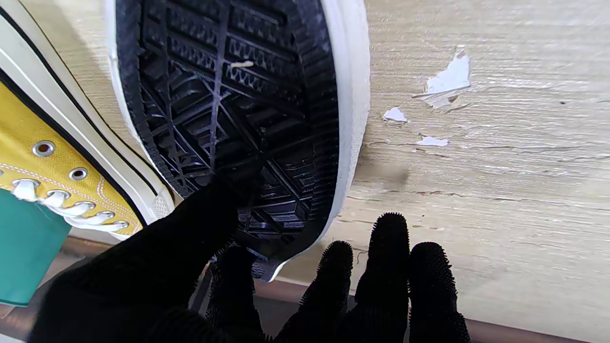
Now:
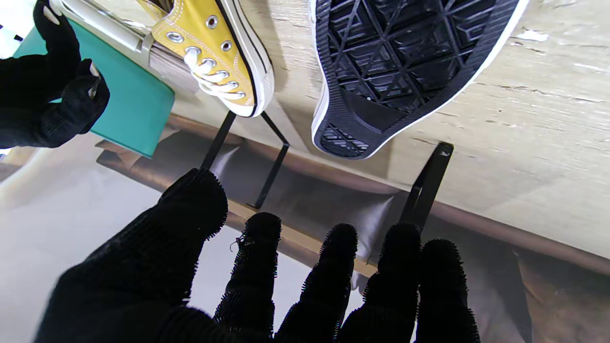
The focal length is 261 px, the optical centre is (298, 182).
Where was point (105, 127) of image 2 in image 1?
out of view
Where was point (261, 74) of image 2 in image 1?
[148, 198]
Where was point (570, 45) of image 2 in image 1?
[474, 147]
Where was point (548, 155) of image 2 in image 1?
[485, 252]
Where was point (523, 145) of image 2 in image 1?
[457, 245]
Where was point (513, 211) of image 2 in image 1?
[469, 306]
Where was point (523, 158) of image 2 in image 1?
[461, 258]
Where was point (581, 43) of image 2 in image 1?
[485, 145]
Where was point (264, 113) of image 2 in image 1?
hidden
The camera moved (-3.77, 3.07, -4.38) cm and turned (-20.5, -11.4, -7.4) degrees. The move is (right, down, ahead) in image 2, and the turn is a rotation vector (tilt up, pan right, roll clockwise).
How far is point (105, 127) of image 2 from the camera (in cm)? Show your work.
Same point in image 1: out of view, so can't triangulate
Estimated depth ~ 45.4 cm
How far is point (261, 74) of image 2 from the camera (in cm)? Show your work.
Same point in image 1: (148, 198)
Lens distortion: small
Without the rotation = (148, 198) rotated by (20.5, 11.4, 7.4) degrees = (210, 89)
Parallax in x = 210 - 261 = -51 px
Pixels from centre = 210 - 298 = -88 px
Depth = (focal length * move right - pixels from centre * move ahead) / parallax = (261 * (-3.77) - (-88) * (-4.38)) / (-51) = (-983.97 - 385.44) / (-51) = -1369.41 / (-51) = 26.9 cm
